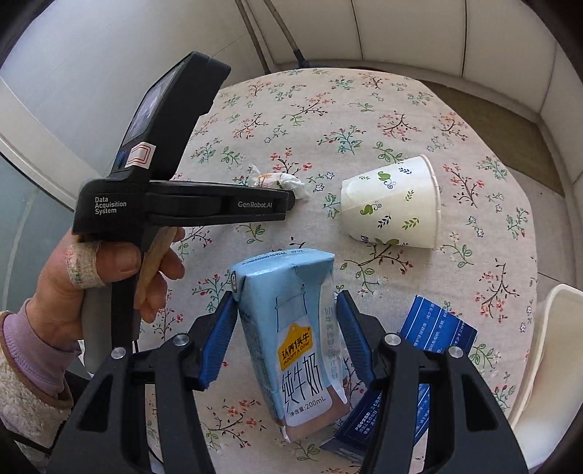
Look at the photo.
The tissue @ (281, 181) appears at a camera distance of 20.6cm.
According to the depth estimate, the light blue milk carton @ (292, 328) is 9.7cm from the camera.
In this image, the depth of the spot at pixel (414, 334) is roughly 11.3cm.
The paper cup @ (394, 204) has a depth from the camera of 15.5cm.
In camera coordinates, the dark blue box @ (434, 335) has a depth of 10.7cm.
